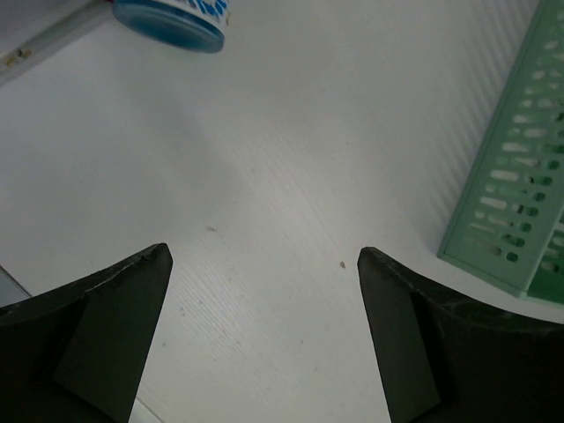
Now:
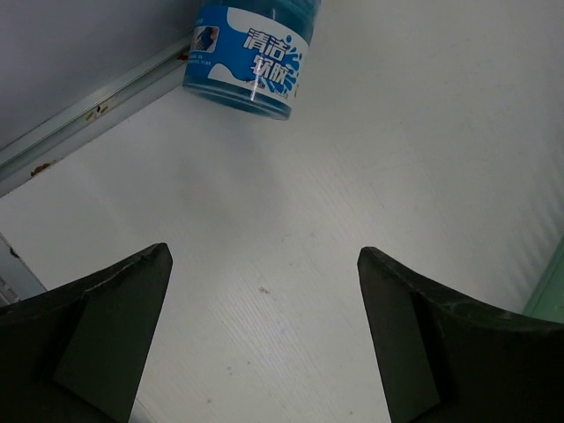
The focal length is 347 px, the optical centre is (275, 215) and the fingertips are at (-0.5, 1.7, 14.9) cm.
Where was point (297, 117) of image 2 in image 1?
[229, 53]
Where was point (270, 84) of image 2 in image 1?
[202, 5]
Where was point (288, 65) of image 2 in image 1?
out of view
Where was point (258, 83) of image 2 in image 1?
[190, 3]
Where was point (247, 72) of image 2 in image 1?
out of view
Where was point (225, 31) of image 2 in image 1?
out of view
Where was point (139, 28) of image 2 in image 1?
out of view
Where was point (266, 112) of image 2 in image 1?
[201, 38]
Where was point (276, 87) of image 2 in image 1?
[208, 10]
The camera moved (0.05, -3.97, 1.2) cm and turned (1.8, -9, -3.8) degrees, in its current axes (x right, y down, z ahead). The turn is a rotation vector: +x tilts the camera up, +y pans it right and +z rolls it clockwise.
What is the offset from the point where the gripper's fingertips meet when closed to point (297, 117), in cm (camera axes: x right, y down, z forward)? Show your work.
In image 1: (229, 53)
Lens distortion: small
Without the rotation = (229, 53) rotated by (-1.8, 9, 3.8) degrees = (294, 66)
Parallax in y = 66 − 117 = -51 px
Pixels from centre = 66 − 215 = -149 px
Depth = (focal length × move down − pixels from centre × move ahead) / parallax = (347 × (-3.97) − (-149) × 1.2) / (-51) = (-1377.59 − (-178.8)) / (-51) = -1198.79 / (-51) = 23.5 cm
Right of the camera = (x − centre x) × depth / focal length = (297 − 275) × 23.5 / 347 = 1.5 cm
Down from the camera = (y − centre y) × depth / focal length = (117 − 215) × 23.5 / 347 = -6.6 cm
Offset = (right, down, depth) − fingertips = (1.5, -6.6, 23.5) − (-0.5, 1.7, 14.9) = (2.0, -8.3, 8.6) cm
Between the fingers? no
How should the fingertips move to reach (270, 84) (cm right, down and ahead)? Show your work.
In image 1: (202, 5)
Lens distortion: small
Without the rotation = (202, 5) rotated by (-1.8, 9, 3.8) degrees = (271, 21)
Parallax in y = 21 − 84 = -63 px
Pixels from centre = 21 − 215 = -194 px
Depth = (focal length × move down − pixels from centre × move ahead) / parallax = (347 × (-3.97) − (-194) × 1.2) / (-63) = (-1377.59 − (-232.8)) / (-63) = -1144.79 / (-63) = 18.2 cm
Right of the camera = (x − centre x) × depth / focal length = (270 − 275) × 18.2 / 347 = -0.3 cm
Down from the camera = (y − centre y) × depth / focal length = (84 − 215) × 18.2 / 347 = -6.9 cm
Offset = (right, down, depth) − fingertips = (-0.3, -6.9, 18.2) − (-0.5, 1.7, 14.9) = (0.2, -8.6, 3.3) cm
Between the fingers? no
